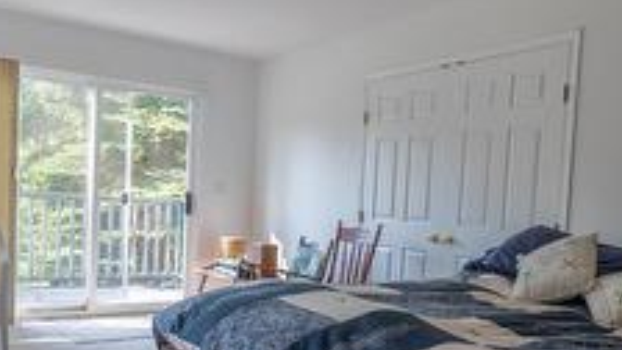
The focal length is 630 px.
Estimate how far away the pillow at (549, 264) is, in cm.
250.4
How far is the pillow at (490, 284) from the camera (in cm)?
275.1
